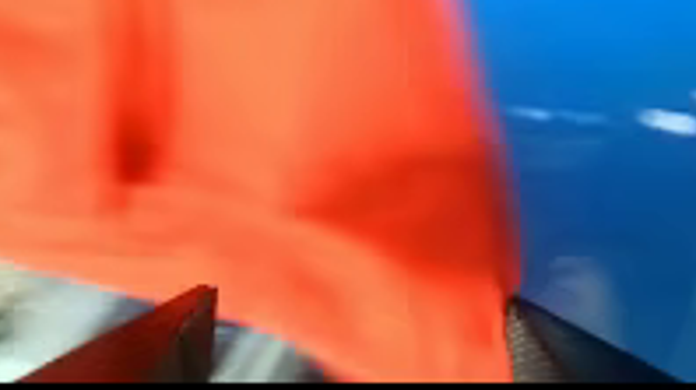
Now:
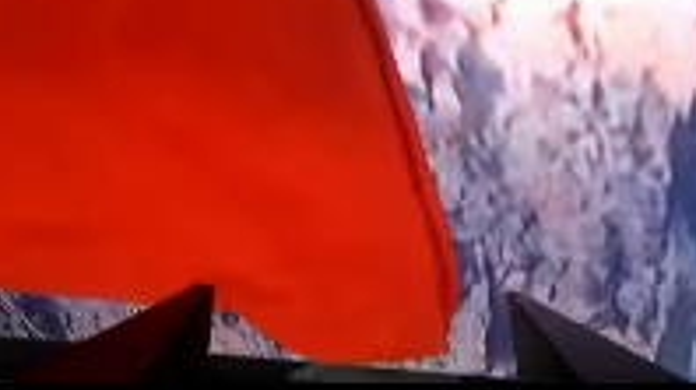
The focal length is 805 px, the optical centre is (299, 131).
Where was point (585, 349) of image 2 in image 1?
on the gripper
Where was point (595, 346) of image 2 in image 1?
on the gripper
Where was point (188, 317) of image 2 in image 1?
on the gripper
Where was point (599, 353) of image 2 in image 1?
on the gripper
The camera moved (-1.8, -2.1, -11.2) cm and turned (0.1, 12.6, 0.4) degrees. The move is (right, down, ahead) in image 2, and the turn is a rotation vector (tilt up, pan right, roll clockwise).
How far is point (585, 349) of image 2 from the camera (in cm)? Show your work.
In image 1: it moves with the camera, so can't triangulate
Estimated depth ~ 12.9 cm
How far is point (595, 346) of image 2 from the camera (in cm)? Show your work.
In image 1: it moves with the camera, so can't triangulate
Estimated depth ~ 13.2 cm
